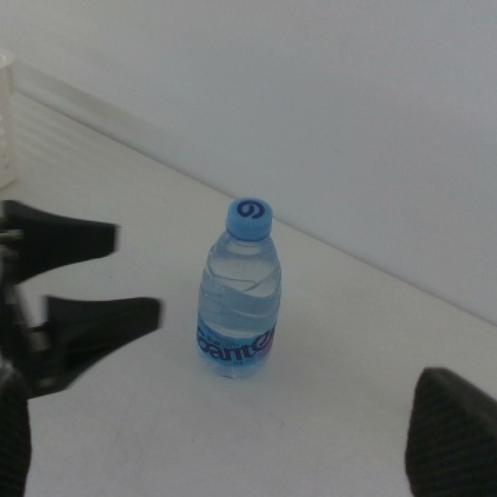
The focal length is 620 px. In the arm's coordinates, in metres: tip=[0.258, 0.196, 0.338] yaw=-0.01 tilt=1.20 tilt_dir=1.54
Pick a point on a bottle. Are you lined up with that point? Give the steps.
Bottle: at (240, 296)
Going straight down, the gripper lands: below the picture
Error right in the picture ≈ 0.043 m
Error up in the picture ≈ 0.245 m
Picture right, in the arm's axes = (cos(yaw), sin(yaw)) = (cos(-0.01), sin(-0.01)) = (1.000, -0.010)
Picture up, in the arm's axes = (-sin(yaw), cos(yaw)) = (0.010, 1.000)
Move = error right · picture right + error up · picture up = 0.043 · (1.000, -0.010) + 0.245 · (0.010, 1.000) = (0.045, 0.245) m
New position = tip + move = (0.258, 0.196) + (0.045, 0.245) = (0.303, 0.441) m
Distance to move = √(0.045² + 0.245²) = 0.249 m
Lined up (within 0.02 m)? 0.249 ≥ 0.02, so no
